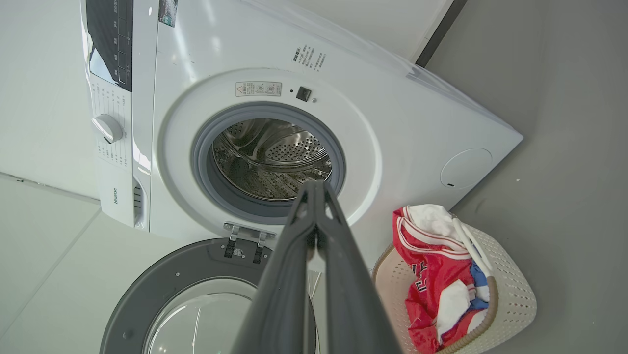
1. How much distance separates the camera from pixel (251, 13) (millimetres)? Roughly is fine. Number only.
340
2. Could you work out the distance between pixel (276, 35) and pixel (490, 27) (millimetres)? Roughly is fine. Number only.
707
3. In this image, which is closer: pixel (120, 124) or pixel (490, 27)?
pixel (120, 124)
